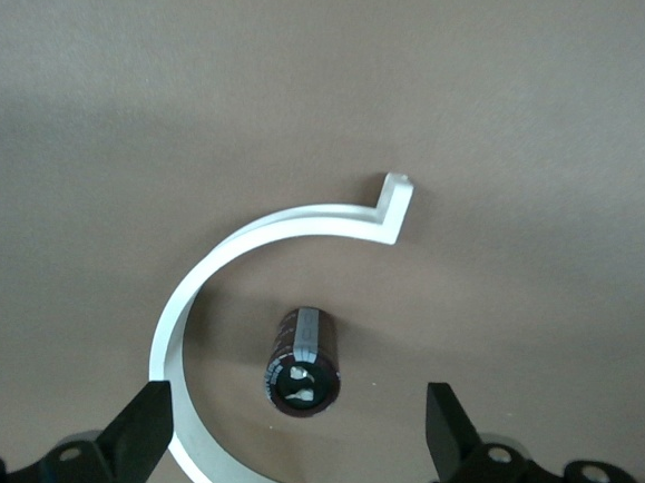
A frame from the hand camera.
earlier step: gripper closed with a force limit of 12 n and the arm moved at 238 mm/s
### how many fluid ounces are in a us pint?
16 fluid ounces

### For the log: distance between the white C-shaped clamp at (233, 250) and pixel (539, 278), in centimetres? Round it.
About 14 cm.

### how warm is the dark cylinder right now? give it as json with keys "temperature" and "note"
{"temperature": null, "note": "can't tell from a photo"}

### Work out how far pixel (539, 278) is from the camera's viewpoint. Report lengths in centimetres. Round it.
About 20 cm.

### For this photo, is pixel (450, 404) or the white C-shaped clamp at (233, 250) closer to the camera?
Pixel (450, 404).

### What's the distance from my viewpoint to the capacitor at (301, 361), in centimetres? Round it.
About 16 cm.

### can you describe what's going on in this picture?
a curved white piece with a bent end lies on a plain greyish-brown surface, and a small dark cylinder with two metal terminals sits inside its curve. two black gripper fingers poke in from the bottom left and bottom right.

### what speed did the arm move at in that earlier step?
238 mm/s

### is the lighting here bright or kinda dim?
kinda dim, with soft shadows

